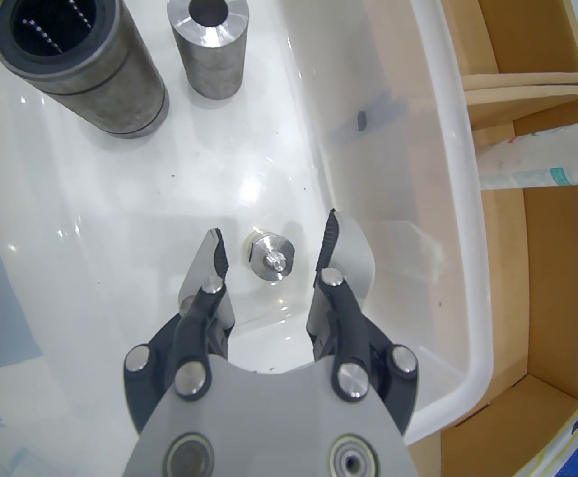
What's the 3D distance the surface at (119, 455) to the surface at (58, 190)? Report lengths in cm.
19.9
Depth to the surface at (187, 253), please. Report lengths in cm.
15.0
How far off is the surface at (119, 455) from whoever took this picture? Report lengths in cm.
15.0
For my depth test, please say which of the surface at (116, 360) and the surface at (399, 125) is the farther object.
surface at (116, 360)
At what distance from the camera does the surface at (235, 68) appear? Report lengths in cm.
12.0
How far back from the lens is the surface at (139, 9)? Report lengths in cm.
13.1
